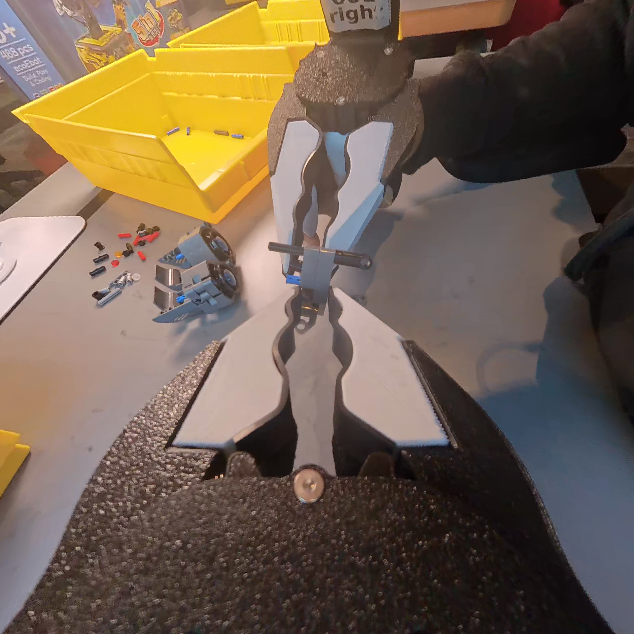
Q: In three-dimensional space, how far apart are point [567, 512] and the grey twin-turbine build near [202, 278] in meters? Just the number.
A: 0.270
Q: In three-dimensional space, how far apart are point [382, 218] and point [0, 165] in meters? Just the number.
A: 2.754
Q: In three-dimensional space, how far apart are point [385, 285] and point [559, 326] in meters? Just the number.
A: 0.129
Q: In three-dimensional space, how far apart are point [229, 322] and point [633, 376] in meters? Just the number.
A: 0.264
Q: Which one is closer to the lens, point [229, 322] or point [633, 376], in this image?
A: point [633, 376]
